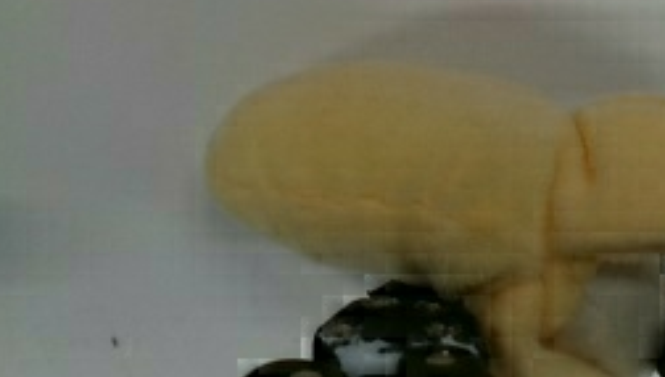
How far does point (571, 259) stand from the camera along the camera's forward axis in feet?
0.464

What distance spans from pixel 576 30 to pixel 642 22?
1.5cm

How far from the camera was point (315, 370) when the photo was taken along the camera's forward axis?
0.359 ft

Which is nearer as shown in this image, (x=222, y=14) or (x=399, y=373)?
(x=399, y=373)

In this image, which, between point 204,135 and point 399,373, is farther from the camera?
point 204,135

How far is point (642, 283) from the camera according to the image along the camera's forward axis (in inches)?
5.59

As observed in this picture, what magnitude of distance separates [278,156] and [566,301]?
0.061 metres

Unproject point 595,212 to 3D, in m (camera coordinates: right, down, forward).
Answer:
(0.045, 0.004, 0.138)

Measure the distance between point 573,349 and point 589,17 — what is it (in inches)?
3.09

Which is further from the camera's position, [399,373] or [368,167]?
[368,167]

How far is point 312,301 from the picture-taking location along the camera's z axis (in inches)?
7.21

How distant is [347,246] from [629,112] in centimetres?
5.8

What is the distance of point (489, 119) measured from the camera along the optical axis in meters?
0.150

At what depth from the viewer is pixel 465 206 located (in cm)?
14.6

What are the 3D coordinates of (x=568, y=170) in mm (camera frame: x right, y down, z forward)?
(42, -3, 141)

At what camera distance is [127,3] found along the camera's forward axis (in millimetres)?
187

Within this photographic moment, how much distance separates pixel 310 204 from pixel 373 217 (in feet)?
0.044

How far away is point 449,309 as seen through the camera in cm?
13.7

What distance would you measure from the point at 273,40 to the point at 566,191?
78 mm

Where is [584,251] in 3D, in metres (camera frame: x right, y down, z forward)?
(0.044, 0.011, 0.139)

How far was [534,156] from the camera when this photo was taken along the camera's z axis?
144 mm
